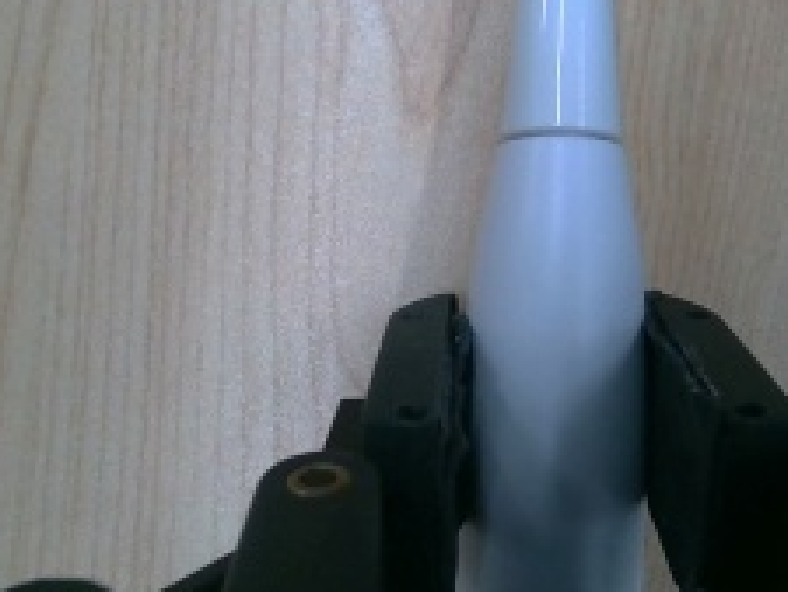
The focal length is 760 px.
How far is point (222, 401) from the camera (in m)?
0.111
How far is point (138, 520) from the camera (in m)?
0.111
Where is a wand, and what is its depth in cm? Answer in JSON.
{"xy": [565, 159], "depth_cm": 8.4}
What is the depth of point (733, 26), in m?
0.108
